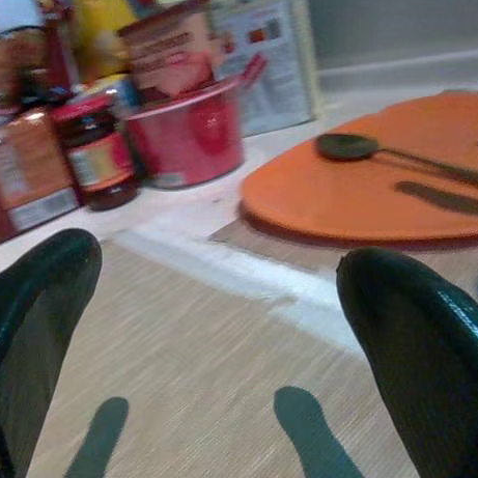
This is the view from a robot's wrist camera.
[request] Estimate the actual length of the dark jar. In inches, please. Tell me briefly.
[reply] Maybe 4.1 inches.
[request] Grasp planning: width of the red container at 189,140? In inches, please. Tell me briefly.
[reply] 3.9 inches or so.
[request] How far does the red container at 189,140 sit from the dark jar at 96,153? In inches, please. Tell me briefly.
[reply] Approximately 3.5 inches.
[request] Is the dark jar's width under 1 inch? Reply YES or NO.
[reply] NO.
